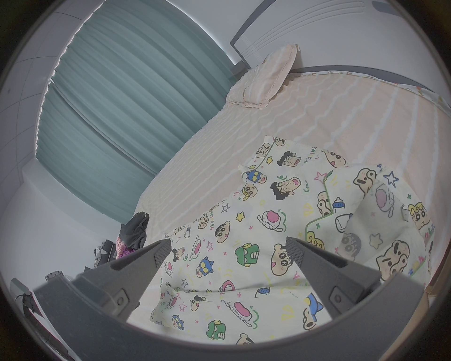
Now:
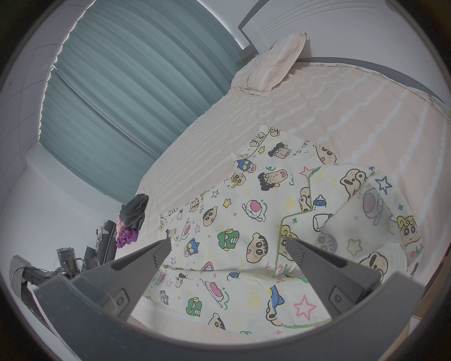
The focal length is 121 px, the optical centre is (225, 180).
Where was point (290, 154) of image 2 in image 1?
[301, 162]
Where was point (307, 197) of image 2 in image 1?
[326, 200]
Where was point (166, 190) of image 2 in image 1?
[168, 207]
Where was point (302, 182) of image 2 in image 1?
[318, 188]
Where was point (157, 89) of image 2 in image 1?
[153, 106]
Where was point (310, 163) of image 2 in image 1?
[322, 168]
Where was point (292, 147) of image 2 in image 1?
[301, 155]
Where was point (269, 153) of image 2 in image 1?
[278, 162]
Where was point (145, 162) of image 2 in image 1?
[143, 179]
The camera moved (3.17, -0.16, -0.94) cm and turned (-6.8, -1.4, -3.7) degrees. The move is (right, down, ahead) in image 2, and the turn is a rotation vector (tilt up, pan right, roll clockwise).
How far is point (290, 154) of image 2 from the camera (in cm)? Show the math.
Same point in image 1: (301, 162)
Lens distortion: too large to triangulate
Depth ≈ 21.6 cm
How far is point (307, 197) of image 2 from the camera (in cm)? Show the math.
Same point in image 1: (326, 200)
Lens distortion: too large to triangulate
Depth ≈ 15.8 cm
